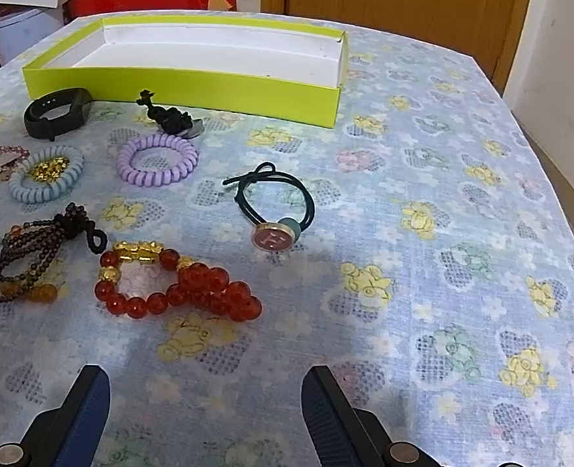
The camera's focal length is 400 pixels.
Prompt: Guess how far the spot at pixel 87,315 is from the lens.
Response: roughly 0.162 m

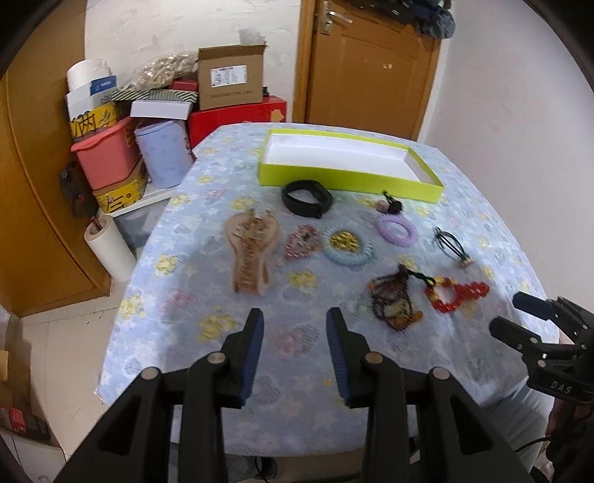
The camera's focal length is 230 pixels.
Prompt: Guess how far the spot at pixel 170,116 is from the lens.
Response: roughly 0.564 m

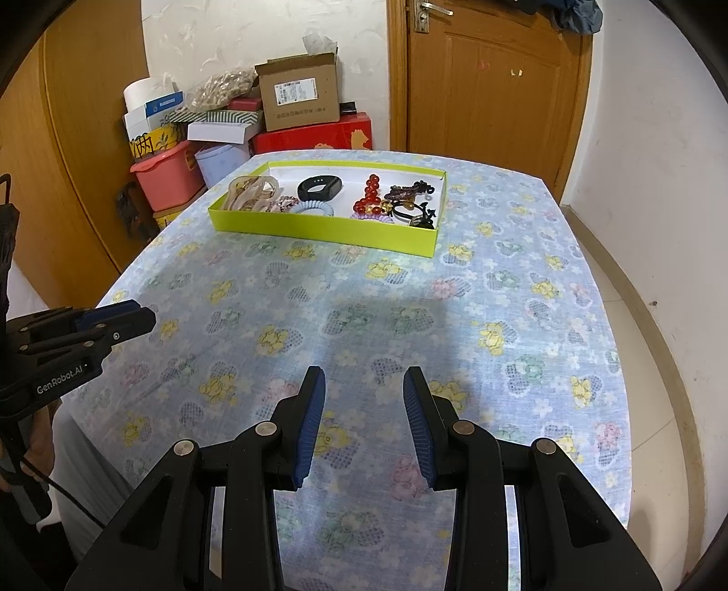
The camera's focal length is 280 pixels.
Prompt: Guess how far the spot at pixel 267,101 is from the lens.
Response: roughly 0.676 m

